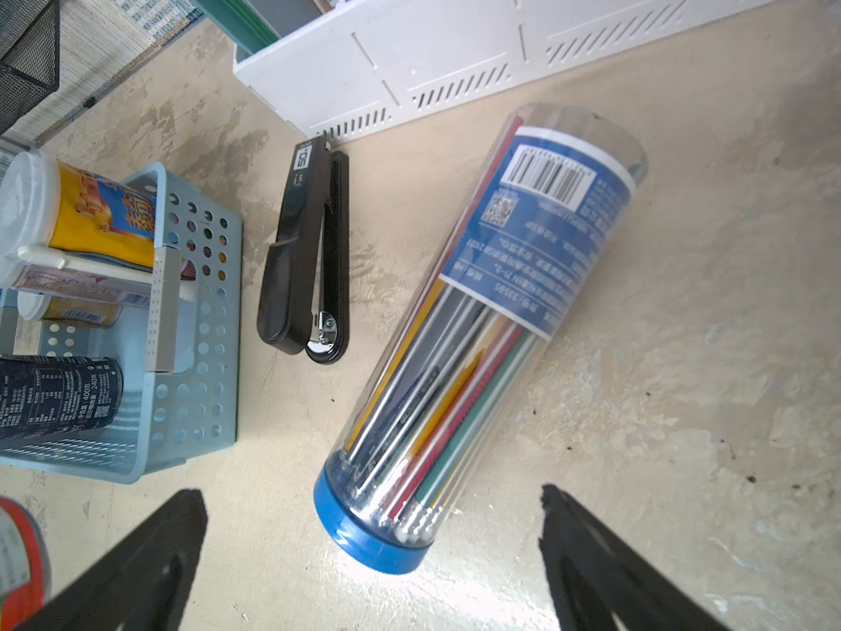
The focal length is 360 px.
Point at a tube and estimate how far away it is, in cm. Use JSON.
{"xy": [472, 337], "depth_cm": 16.1}
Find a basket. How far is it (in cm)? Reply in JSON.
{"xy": [204, 349], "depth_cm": 27.7}
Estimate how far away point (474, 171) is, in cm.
23.0
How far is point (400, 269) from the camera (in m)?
0.25
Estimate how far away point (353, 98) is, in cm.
24.0
